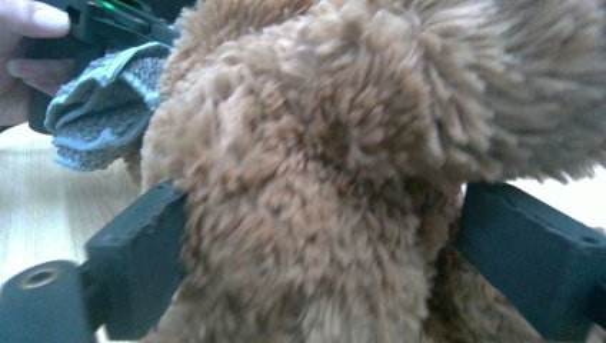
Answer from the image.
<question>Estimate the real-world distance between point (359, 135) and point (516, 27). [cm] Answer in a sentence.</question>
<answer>The Euclidean distance from point (359, 135) to point (516, 27) measures 4.1 cm.</answer>
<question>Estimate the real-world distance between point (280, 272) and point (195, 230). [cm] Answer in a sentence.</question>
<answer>The Euclidean distance from point (280, 272) to point (195, 230) measures 2.5 cm.</answer>
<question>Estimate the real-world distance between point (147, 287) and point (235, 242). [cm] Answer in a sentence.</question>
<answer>The Euclidean distance from point (147, 287) to point (235, 242) measures 2.1 cm.</answer>
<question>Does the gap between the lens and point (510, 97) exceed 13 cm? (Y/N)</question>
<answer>N</answer>
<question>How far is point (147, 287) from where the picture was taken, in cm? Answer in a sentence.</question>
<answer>Point (147, 287) sits 6.5 cm from the camera.</answer>
